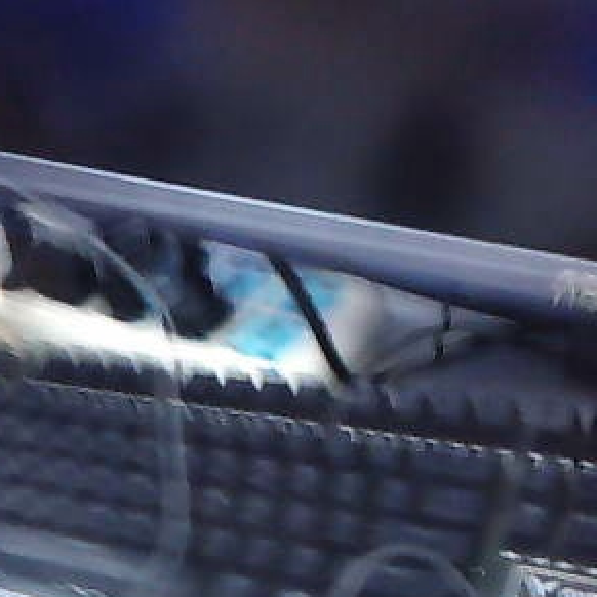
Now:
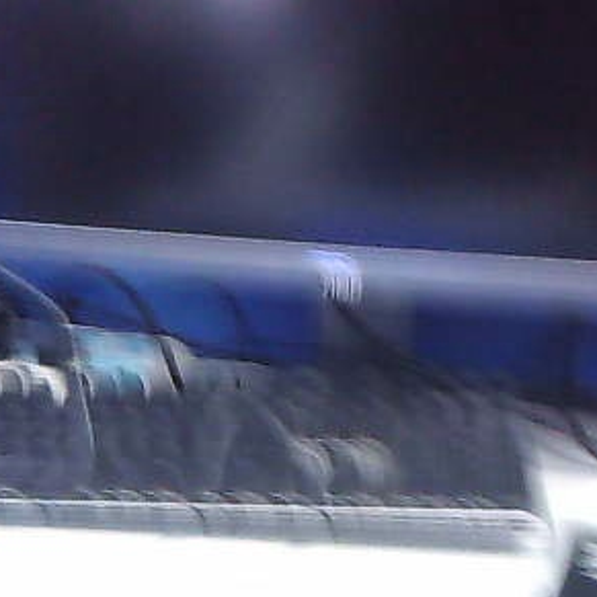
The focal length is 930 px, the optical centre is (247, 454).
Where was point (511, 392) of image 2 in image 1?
out of view
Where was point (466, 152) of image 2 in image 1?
out of view
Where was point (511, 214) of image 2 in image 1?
out of view
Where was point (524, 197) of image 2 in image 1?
out of view
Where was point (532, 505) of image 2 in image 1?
out of view
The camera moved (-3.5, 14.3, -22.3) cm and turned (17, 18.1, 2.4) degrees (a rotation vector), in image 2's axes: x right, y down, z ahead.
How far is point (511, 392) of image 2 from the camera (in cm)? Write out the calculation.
Match in image 1: out of view, so can't triangulate
Depth ≈ 57.3 cm
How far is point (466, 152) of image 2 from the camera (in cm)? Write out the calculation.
Match in image 1: out of view, so can't triangulate
Depth ≈ 48.1 cm
